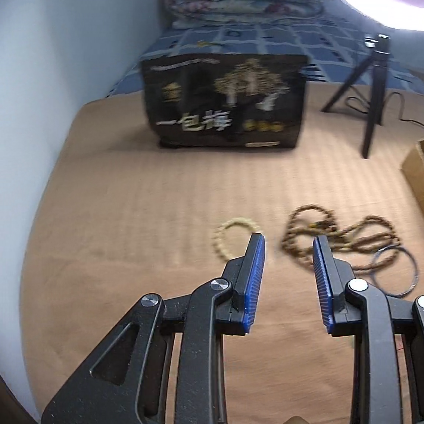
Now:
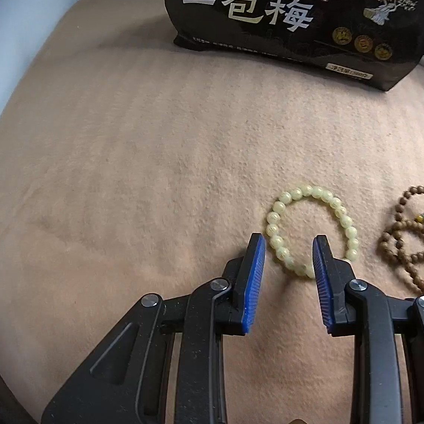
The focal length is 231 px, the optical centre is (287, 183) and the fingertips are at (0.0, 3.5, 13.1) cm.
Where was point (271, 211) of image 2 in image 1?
[217, 232]
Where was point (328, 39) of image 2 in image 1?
[242, 129]
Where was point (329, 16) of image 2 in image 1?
[239, 115]
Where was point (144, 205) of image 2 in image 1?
[155, 237]
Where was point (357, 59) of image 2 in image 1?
[264, 135]
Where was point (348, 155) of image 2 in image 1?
[260, 197]
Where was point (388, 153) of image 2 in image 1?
[289, 190]
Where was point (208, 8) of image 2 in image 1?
[172, 125]
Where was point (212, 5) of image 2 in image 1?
[173, 124]
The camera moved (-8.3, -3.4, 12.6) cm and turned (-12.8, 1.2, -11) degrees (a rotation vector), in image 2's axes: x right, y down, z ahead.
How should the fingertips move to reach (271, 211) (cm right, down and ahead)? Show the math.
Same point in image 1: (217, 232)
Lens distortion: too large to triangulate
Estimated depth ~ 13.9 cm
Right of the camera = (x - centre x) * depth / focal length = (271 - 287) * 13.9 / 231 = -1.0 cm
Down from the camera = (y - centre y) * depth / focal length = (211 - 183) * 13.9 / 231 = 1.7 cm
Offset = (right, down, depth) - fingertips = (-1.0, 1.7, 13.9) - (0.0, 3.5, 13.1) = (-1.0, -1.8, 0.8) cm
If I closed now, would that point be between the fingertips? maybe
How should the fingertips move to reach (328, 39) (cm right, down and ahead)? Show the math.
Same point in image 1: (242, 129)
Lens distortion: too large to triangulate
Estimated depth ~ 16.6 cm
Right of the camera ~ 3.5 cm
Down from the camera ~ -12.2 cm
Offset = (right, down, depth) - fingertips = (3.5, -12.2, 16.6) - (0.0, 3.5, 13.1) = (3.5, -15.7, 3.5) cm
If I closed now, would that point be between the fingertips? no
